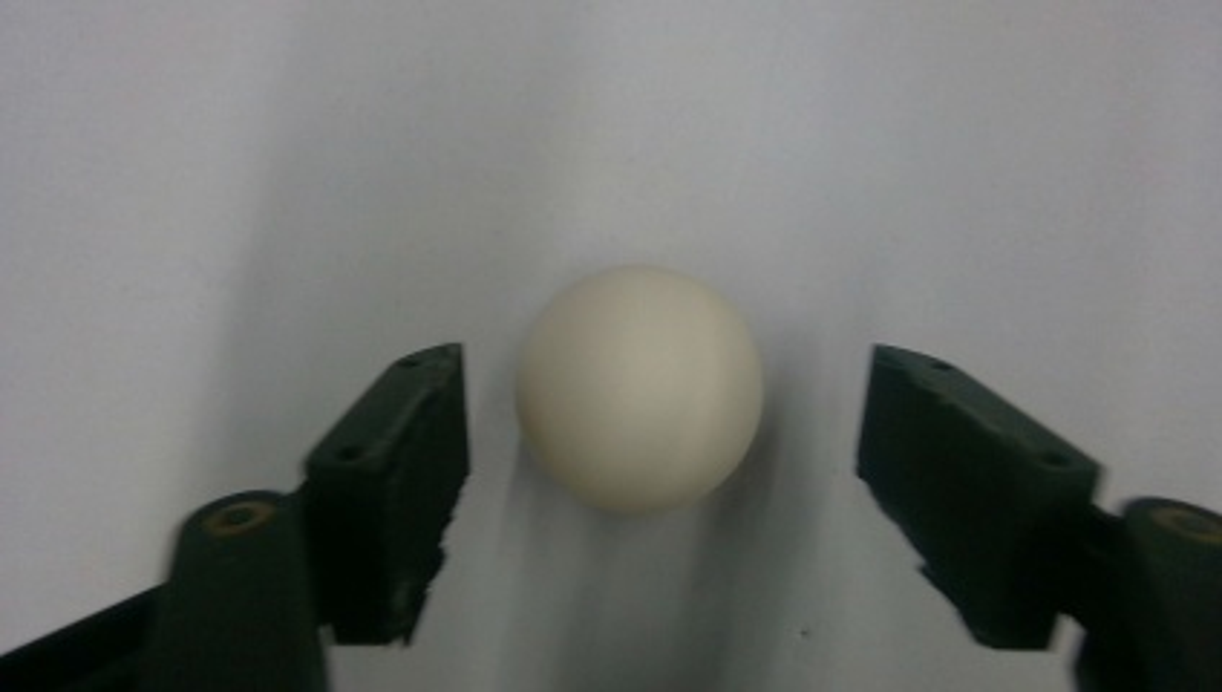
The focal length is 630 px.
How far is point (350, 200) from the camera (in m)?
0.144
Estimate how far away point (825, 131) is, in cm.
13.3
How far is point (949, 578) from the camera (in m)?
0.077
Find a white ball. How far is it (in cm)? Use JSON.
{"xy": [638, 373], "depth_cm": 9.2}
